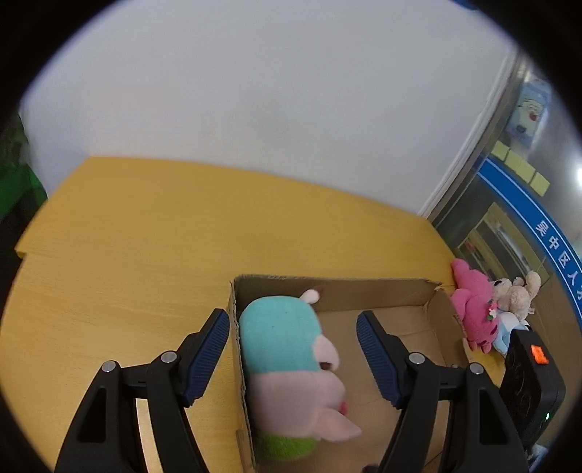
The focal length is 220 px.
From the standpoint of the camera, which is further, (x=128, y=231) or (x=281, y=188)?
(x=281, y=188)

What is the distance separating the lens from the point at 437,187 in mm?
806

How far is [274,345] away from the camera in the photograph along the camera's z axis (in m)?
0.181

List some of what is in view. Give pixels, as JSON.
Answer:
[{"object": "blue band", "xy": [557, 255]}]

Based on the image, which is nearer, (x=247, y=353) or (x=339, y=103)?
(x=247, y=353)

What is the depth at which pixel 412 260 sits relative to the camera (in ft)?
1.866

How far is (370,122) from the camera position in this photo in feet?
1.855

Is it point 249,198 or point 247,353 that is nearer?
point 247,353

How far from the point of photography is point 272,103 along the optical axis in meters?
0.487

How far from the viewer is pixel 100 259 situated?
249 millimetres

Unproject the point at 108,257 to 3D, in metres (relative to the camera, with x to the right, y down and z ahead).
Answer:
(-0.281, 0.010, 0.258)

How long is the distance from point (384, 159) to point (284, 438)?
78.4 centimetres

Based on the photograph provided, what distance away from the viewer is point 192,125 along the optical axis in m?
0.481

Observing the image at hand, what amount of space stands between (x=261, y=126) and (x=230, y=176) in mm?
162

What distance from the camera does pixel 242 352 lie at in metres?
0.181

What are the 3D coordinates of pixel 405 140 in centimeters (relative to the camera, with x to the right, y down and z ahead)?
(38.9, -37.8, 62.3)

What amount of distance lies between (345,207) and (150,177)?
1.722 ft

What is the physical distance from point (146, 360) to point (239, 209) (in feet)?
1.101
